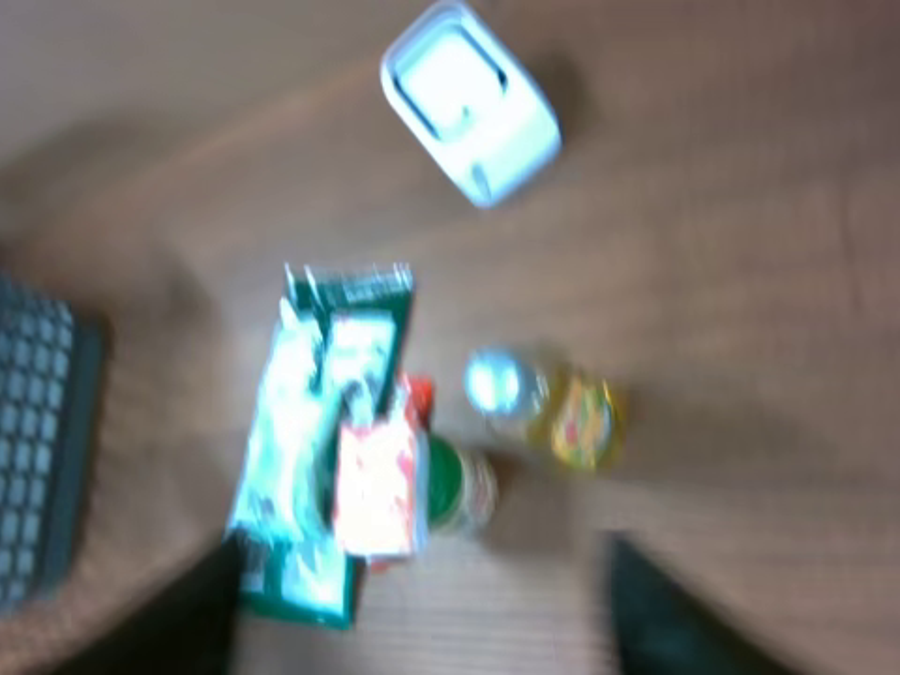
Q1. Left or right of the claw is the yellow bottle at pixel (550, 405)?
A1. right

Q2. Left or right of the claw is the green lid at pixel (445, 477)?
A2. right

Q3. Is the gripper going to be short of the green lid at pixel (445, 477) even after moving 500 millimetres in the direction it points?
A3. no

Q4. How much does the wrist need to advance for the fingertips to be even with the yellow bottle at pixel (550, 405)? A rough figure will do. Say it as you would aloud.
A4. one hundred ninety-three millimetres

